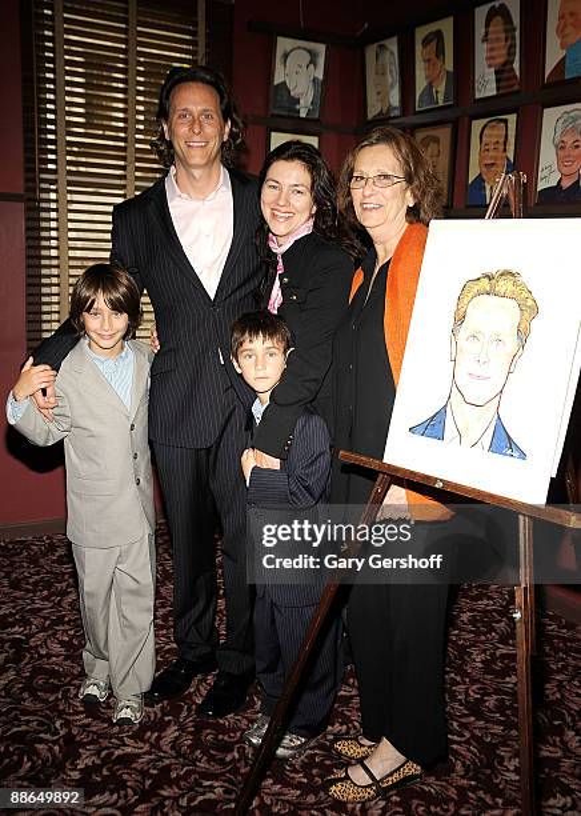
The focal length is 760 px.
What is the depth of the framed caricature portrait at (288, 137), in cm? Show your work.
Edges: (269, 141), (319, 141)
Physical span ≈ 27.1 cm
Span in pixels = 319 - 269 = 50 px
Depth = focal length × physical span / span in pixels = 760 × 27.1 / 50 = 411.9 cm
